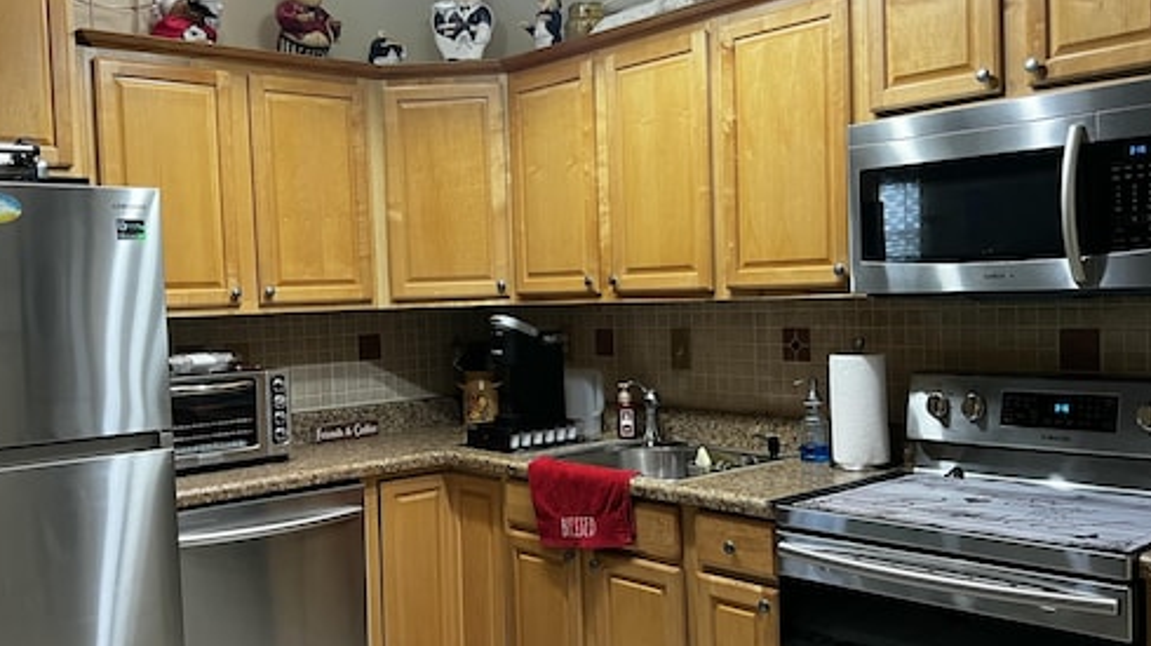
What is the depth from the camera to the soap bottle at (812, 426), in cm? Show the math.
Edges: (814, 378), (814, 463)
Physical span across the view ≈ 22.5 cm
Span in the image = 463 − 378 = 85 px
Focal length ≈ 1090 px
Distance = focal length × physical span ÷ span in the image = 1090 × 22.5 ÷ 85 = 288.5 cm
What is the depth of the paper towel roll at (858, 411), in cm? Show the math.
Edges: (855, 352), (861, 471)
Physical span across the view ≈ 29.7 cm
Span in the image = √((861 − 855)² + (471 − 352)²) = 119 px
Distance = focal length × physical span ÷ span in the image = 1090 × 29.7 ÷ 119 = 272.0 cm
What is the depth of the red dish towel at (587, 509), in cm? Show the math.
Edges: (531, 502), (633, 502)
Physical span across the view ≈ 26.6 cm
Span in the image = 633 − 531 = 102 px
Distance = focal length × physical span ÷ span in the image = 1090 × 26.6 ÷ 102 = 284.3 cm
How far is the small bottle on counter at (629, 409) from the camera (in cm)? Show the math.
Edges: (629, 380), (629, 440)
Physical span across the view ≈ 19.4 cm
Span in the image = 440 − 380 = 60 px
Distance = focal length × physical span ÷ span in the image = 1090 × 19.4 ÷ 60 = 352.4 cm
